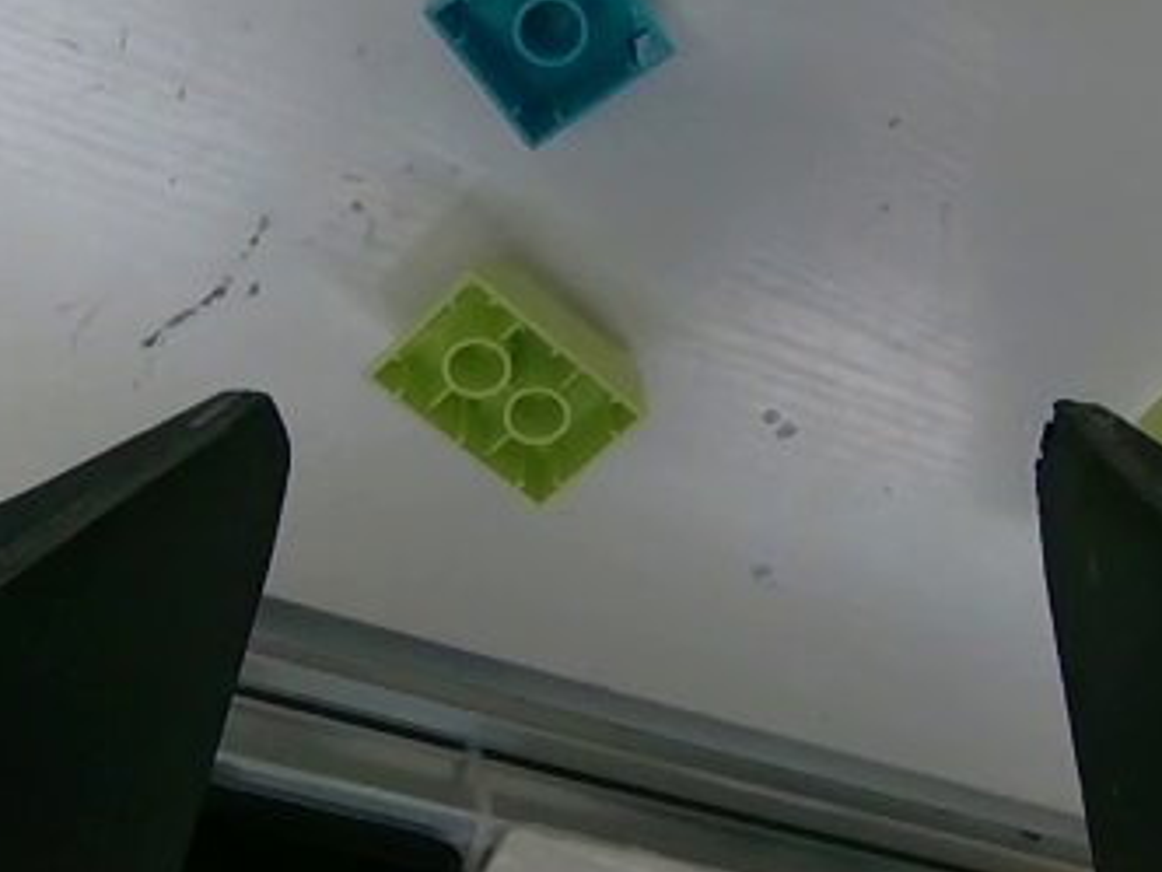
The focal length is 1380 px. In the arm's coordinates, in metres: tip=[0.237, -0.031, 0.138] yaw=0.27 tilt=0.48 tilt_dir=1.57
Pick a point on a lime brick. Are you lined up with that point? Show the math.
Lime brick: pixel (509, 376)
Spot straight below the gripper: (579, 122)
Gap right in the image ≈ -0.015 m
Gap up in the image ≈ -0.053 m
Image right, in the arm's axes = (cos(yaw), sin(yaw)) = (cos(0.27), sin(0.27)) = (0.964, 0.267)
Image up, in the arm's axes = (-sin(yaw), cos(yaw)) = (-0.267, 0.964)
Move = gap right × image right + gap up × image up = -0.015 × (0.964, 0.267) + (-0.053) × (-0.267, 0.964) = (0.000, -0.055) m
Goal = tip + move = (0.237, -0.031) + (0.000, -0.055) = (0.237, -0.086) m
Distance to move = √(0.000² + (-0.055)²) = 0.055 m
Lined up (within 0.02 m)? 0.055 ≥ 0.02, so no
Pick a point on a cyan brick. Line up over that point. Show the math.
Cyan brick: pixel (551, 19)
Spot straight below the gripper: (579, 122)
Gap right in the image ≈ -0.004 m
Gap up in the image ≈ 0.018 m
Image right, in the arm's axes = (cos(yaw), sin(yaw)) = (cos(0.27), sin(0.27)) = (0.964, 0.267)
Image up, in the arm's axes = (-sin(yaw), cos(yaw)) = (-0.267, 0.964)
Move = gap right × image right + gap up × image up = -0.004 × (0.964, 0.267) + 0.018 × (-0.267, 0.964) = (-0.009, 0.016) m
Goal = tip + move = (0.237, -0.031) + (-0.009, 0.016) = (0.228, -0.015) m
Distance to move = √((-0.009)² + 0.016²) = 0.018 m
Lined up to begin with (within 0.02 m)? 0.018 < 0.02, so yes
